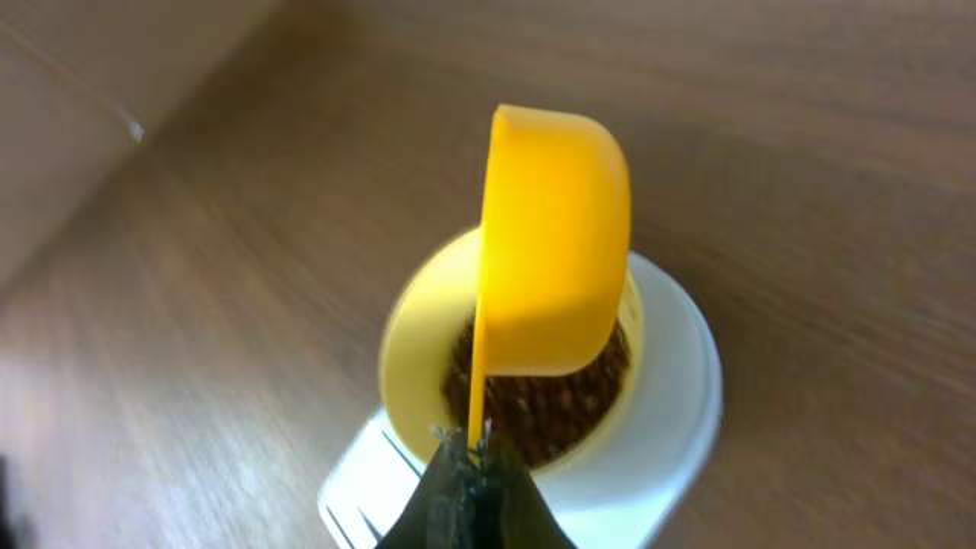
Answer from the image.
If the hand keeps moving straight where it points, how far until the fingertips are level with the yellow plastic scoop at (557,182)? 0.041 m in the pointing direction.
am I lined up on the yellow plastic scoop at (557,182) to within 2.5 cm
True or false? false
